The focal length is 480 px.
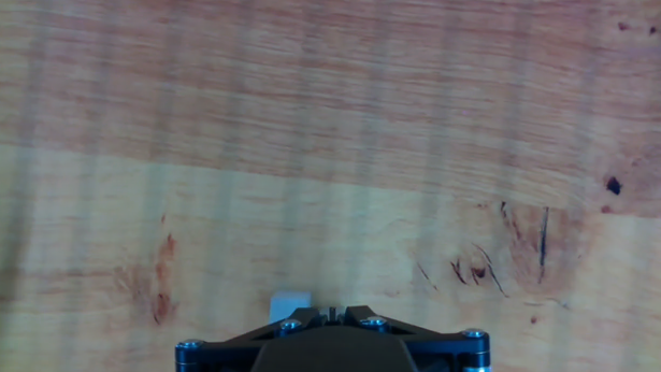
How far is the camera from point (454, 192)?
0.28 m

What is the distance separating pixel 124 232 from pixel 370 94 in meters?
0.16

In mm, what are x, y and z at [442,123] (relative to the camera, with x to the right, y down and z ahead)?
(64, -36, 279)

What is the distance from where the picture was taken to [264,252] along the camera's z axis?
281 mm

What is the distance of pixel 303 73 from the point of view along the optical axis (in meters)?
0.28

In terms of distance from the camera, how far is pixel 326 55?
284 millimetres

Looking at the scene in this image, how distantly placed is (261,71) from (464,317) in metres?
0.18

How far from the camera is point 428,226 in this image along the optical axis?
0.28 metres

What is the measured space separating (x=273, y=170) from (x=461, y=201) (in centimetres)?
11.0

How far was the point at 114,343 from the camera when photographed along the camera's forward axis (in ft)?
0.93

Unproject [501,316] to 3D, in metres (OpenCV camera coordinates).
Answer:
(0.097, 0.074, 0.274)

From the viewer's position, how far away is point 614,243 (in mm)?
272

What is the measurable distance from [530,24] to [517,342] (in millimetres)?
181

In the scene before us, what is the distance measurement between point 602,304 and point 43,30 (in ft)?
1.18

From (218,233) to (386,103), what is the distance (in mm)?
123

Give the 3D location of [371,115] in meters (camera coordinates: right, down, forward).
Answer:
(0.024, -0.041, 0.281)

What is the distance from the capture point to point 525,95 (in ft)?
0.91

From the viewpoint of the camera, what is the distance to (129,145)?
0.29 m
